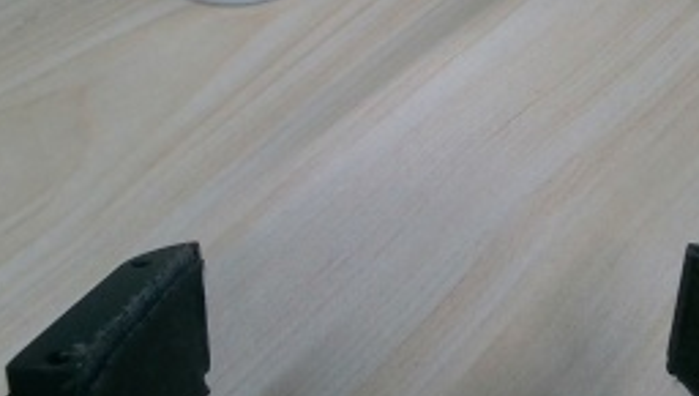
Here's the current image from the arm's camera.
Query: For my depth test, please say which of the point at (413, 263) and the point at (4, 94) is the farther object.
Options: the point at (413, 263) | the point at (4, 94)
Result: the point at (4, 94)
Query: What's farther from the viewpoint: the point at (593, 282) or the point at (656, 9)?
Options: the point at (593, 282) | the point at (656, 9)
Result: the point at (656, 9)
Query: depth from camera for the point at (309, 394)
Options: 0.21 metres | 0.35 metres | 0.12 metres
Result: 0.12 metres
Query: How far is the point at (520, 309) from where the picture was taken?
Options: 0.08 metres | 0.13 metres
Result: 0.13 metres
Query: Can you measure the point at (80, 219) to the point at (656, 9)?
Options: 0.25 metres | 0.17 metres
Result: 0.17 metres
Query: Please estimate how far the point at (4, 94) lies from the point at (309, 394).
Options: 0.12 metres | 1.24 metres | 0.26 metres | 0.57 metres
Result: 0.12 metres
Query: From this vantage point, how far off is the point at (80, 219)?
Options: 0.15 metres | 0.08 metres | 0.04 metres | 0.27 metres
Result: 0.15 metres
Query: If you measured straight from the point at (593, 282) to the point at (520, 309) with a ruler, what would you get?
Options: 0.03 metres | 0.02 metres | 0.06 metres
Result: 0.02 metres
